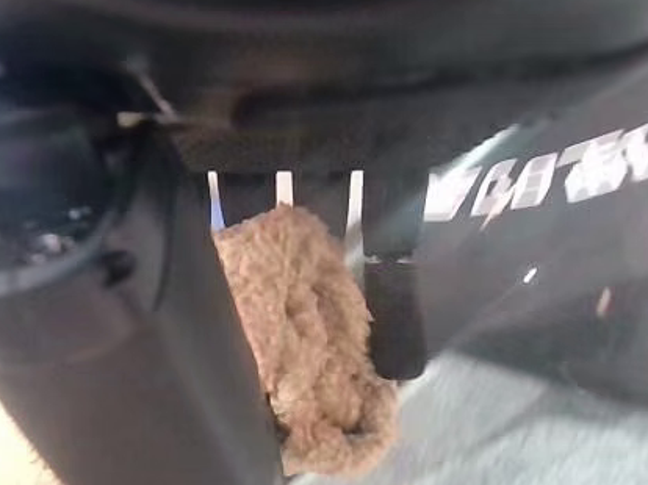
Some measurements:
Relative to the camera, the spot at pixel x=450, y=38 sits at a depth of 5.9 centimetres.
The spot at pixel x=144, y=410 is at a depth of 6.9 centimetres.
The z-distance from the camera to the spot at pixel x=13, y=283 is 5.3 centimetres.
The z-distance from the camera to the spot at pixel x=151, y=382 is 6.7 centimetres.
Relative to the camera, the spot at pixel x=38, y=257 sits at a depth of 5.5 centimetres.
